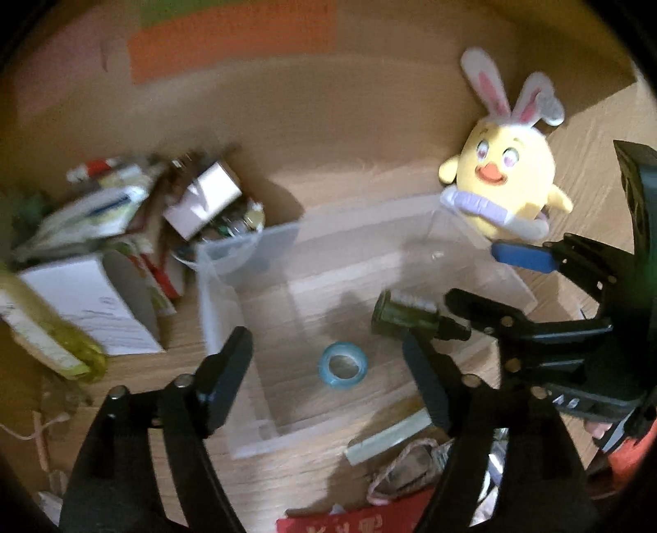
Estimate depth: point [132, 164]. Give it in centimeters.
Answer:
roughly 17.6 cm
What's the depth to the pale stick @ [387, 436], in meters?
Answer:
roughly 0.160 m
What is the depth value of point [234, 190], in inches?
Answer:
roughly 8.3 in
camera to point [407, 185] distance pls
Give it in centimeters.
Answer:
roughly 37.1 cm
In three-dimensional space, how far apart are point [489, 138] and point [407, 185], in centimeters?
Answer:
roughly 15.4 cm
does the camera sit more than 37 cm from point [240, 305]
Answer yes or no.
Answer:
no
